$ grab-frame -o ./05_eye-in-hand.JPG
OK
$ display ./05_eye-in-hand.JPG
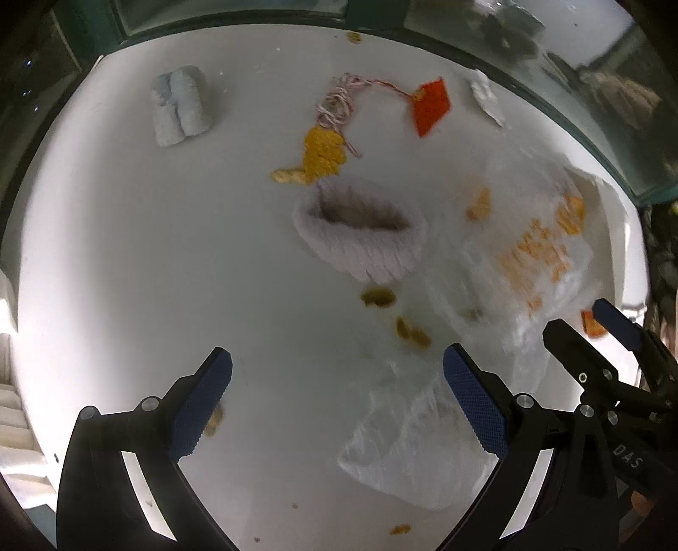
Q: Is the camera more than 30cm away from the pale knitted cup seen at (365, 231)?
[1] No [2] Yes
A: 1
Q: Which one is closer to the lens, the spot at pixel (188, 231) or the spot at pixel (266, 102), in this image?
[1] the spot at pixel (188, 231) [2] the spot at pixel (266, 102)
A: 1
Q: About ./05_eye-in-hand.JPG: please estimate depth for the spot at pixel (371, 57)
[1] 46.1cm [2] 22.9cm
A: 2
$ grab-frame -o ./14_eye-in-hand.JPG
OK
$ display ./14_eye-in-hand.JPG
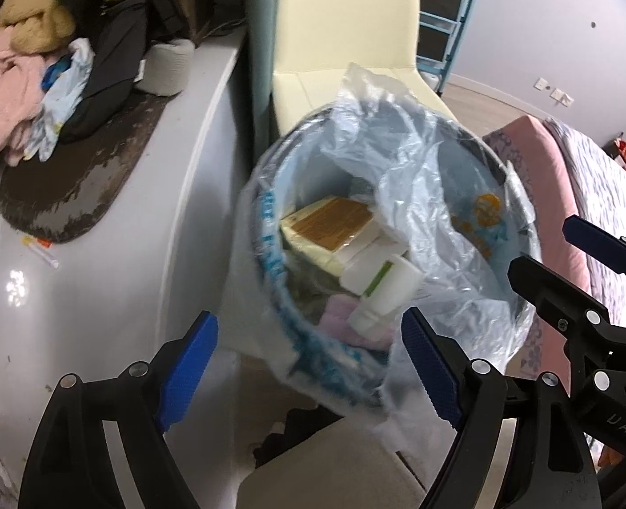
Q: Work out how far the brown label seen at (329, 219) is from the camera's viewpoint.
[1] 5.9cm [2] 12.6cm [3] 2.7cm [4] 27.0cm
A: 4
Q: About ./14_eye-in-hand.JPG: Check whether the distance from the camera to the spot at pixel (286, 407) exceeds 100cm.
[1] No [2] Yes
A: 1
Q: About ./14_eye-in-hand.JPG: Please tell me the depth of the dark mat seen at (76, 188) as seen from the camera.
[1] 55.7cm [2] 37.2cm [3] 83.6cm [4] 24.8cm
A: 4
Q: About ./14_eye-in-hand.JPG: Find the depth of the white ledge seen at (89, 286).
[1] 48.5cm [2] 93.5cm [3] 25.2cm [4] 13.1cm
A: 3
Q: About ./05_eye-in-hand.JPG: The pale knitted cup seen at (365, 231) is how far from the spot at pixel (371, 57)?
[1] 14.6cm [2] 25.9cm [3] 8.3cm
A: 2
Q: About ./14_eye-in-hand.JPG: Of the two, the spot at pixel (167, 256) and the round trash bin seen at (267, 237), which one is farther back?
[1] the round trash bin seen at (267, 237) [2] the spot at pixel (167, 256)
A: 2
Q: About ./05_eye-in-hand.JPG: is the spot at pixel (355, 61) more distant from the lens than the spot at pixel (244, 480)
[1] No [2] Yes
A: 2
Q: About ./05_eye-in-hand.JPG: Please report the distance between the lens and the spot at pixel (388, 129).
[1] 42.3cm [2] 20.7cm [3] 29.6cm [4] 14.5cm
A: 2
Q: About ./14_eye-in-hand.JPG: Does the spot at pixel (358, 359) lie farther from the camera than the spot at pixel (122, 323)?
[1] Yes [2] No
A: 2
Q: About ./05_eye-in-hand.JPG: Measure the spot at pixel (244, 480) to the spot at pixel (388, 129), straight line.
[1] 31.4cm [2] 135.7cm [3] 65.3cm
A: 1
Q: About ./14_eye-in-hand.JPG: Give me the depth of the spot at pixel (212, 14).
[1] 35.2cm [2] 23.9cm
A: 1
